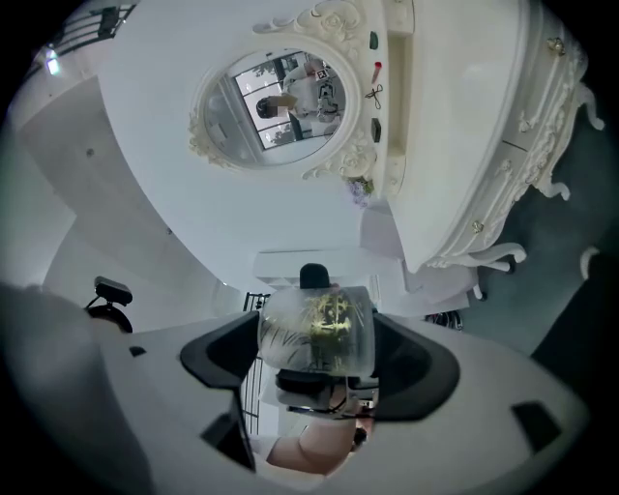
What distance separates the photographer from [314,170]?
1.960ft

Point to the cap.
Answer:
[319,330]

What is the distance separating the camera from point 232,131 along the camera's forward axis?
0.49 meters

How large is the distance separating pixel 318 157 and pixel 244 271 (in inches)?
69.88

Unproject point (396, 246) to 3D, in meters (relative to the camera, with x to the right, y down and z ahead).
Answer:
(0.595, 0.019, 0.953)

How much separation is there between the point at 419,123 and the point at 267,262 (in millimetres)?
1382

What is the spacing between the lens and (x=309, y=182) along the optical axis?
700mm

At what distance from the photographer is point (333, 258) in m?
1.22

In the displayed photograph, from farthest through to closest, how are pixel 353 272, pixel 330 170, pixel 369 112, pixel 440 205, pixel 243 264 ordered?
pixel 243 264, pixel 353 272, pixel 330 170, pixel 369 112, pixel 440 205

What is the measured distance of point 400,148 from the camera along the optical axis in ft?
1.35

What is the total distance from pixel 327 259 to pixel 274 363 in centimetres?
115.1

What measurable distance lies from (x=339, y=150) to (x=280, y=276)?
1.06 meters

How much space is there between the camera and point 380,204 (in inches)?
29.12

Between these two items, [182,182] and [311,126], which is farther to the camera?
[182,182]

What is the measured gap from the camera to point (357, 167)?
558 mm

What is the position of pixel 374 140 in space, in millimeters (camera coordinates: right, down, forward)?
(209, -343, 407)

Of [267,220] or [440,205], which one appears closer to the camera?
[440,205]

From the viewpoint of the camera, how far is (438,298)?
0.68 meters
